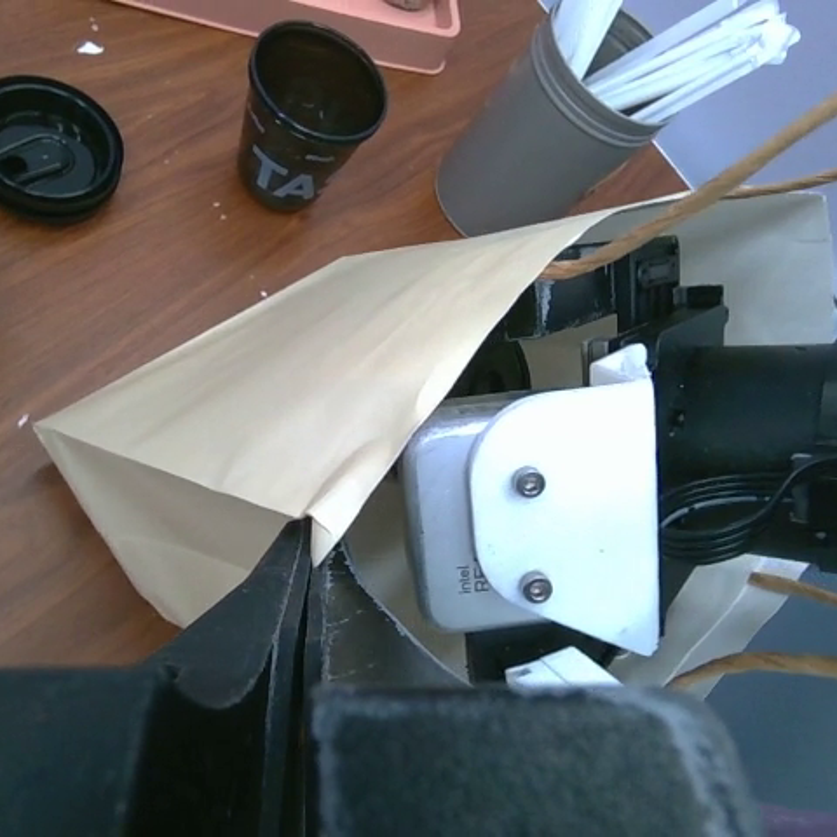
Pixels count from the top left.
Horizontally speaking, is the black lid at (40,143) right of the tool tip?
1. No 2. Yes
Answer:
1
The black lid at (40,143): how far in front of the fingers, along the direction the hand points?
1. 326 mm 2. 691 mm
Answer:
1
